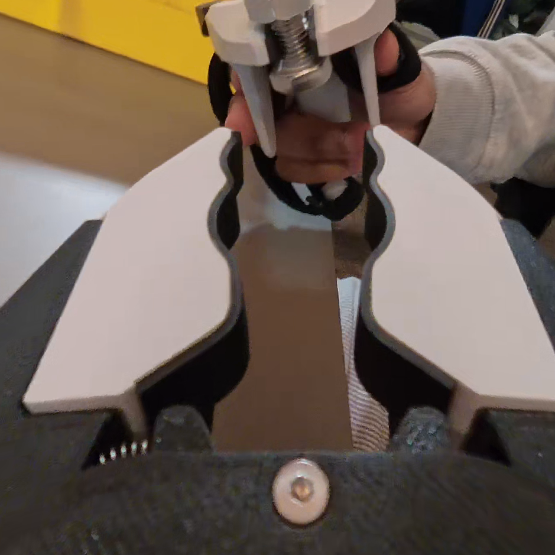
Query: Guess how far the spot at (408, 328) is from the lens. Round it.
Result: Approx. 7 centimetres
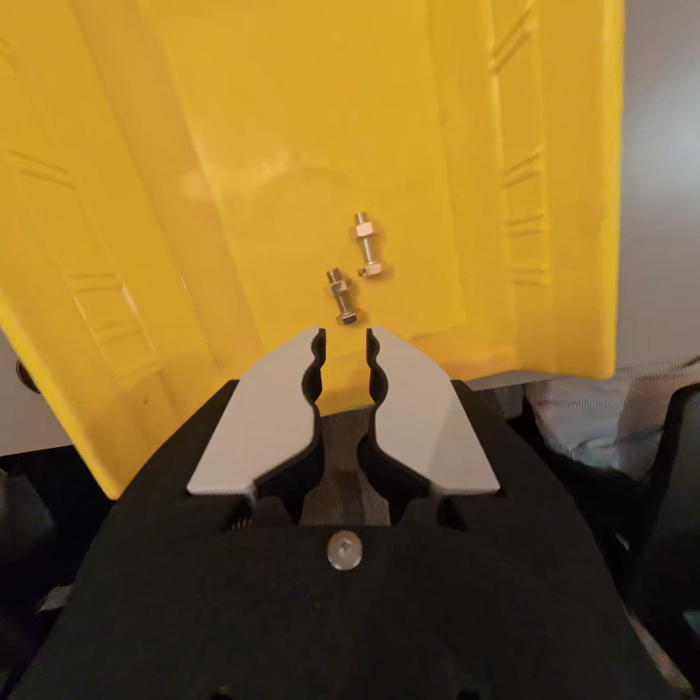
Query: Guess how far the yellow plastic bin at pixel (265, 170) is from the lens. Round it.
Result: Approx. 18 centimetres
